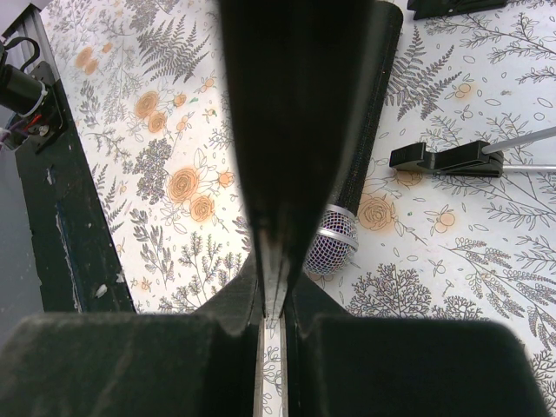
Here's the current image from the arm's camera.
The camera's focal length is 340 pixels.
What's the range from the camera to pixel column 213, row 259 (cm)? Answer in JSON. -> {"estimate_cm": 32.1}
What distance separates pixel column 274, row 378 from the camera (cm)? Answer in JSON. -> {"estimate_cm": 26.4}
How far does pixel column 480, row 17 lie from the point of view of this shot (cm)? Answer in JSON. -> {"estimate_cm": 28.0}
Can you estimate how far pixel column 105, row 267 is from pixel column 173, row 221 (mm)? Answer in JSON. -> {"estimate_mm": 102}
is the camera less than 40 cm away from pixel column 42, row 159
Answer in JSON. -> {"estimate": false}
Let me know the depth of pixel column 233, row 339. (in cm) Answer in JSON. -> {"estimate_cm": 4.3}
